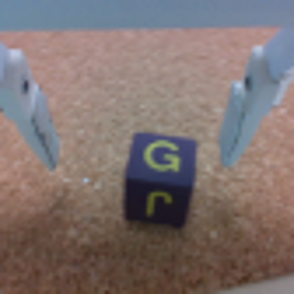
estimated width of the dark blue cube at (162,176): 3 centimetres
